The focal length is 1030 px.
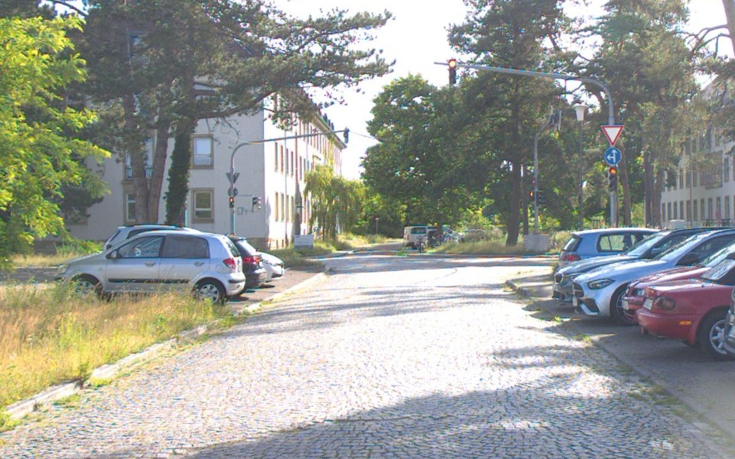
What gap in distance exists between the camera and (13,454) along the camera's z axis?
7.90 metres

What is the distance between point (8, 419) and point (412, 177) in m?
69.1

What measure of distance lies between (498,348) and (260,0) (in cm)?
3451

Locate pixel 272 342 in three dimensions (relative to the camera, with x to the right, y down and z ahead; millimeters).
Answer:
(-1319, 1504, 14684)

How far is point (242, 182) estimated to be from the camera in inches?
2785

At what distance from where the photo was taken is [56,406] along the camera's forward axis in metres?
10.3

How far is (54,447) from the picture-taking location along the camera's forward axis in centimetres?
794

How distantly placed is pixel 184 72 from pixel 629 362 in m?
29.9

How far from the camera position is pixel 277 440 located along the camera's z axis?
773 centimetres

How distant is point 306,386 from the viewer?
1032 centimetres

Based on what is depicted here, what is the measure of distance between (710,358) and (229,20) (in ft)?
99.3

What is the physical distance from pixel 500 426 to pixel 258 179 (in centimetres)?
6343

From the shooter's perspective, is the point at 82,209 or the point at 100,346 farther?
the point at 82,209

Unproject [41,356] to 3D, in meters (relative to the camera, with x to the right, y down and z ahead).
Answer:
(-3.67, 1.37, 12.11)

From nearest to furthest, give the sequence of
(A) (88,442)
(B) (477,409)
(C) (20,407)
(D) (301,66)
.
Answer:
1. (A) (88,442)
2. (B) (477,409)
3. (C) (20,407)
4. (D) (301,66)

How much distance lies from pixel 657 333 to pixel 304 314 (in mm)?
8588

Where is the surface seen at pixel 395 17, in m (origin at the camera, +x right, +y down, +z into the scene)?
(1.16, -8.43, 43.12)

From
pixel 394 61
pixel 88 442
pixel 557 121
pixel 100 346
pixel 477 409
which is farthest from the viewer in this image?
pixel 557 121

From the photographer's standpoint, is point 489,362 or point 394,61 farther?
point 394,61

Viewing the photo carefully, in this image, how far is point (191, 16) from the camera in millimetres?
38671

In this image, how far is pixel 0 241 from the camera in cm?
1954

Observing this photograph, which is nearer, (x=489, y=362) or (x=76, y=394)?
(x=76, y=394)

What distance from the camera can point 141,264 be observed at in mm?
21411
